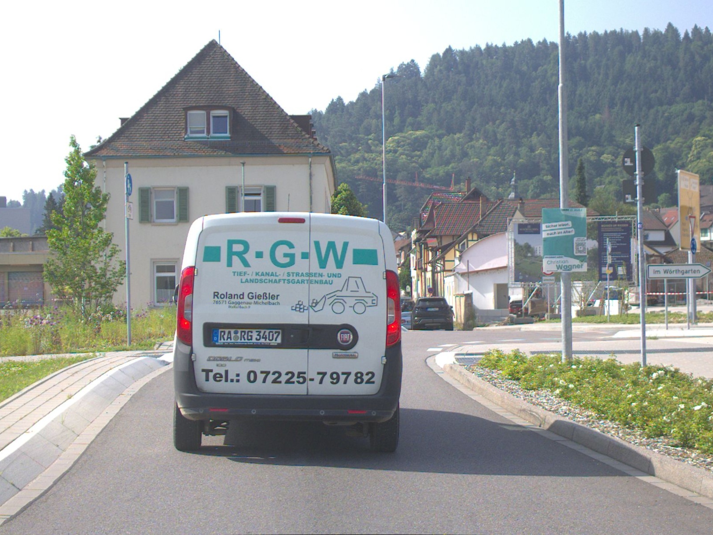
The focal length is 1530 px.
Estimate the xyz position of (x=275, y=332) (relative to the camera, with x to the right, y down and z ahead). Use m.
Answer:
(-0.58, 0.47, 11.04)

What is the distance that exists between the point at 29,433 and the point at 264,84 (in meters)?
65.5

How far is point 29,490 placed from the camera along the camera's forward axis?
957 cm

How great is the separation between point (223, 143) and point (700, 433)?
63219 mm

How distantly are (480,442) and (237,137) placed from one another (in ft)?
205

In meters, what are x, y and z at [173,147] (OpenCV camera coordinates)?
(-8.87, -5.77, 73.78)

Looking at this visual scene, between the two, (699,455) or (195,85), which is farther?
(195,85)

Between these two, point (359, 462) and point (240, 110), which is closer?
point (359, 462)

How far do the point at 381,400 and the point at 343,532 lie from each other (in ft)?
8.86

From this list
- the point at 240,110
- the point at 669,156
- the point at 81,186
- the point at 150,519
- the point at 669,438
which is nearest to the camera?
the point at 150,519

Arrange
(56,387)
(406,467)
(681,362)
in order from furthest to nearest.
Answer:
(681,362) → (56,387) → (406,467)

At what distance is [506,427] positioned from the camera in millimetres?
13783

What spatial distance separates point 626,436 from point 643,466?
3.72 ft

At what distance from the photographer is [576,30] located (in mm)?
20290

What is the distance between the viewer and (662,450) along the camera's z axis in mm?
11580

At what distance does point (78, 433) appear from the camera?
12.2 metres

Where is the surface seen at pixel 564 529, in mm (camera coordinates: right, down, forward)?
(1166, 1460, 8576)

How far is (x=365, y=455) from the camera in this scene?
37.5 feet

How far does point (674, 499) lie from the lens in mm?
9744

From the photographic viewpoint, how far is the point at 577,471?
432 inches

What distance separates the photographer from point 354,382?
11.0 m

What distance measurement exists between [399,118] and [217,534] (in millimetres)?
41457

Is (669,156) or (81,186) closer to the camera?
(669,156)
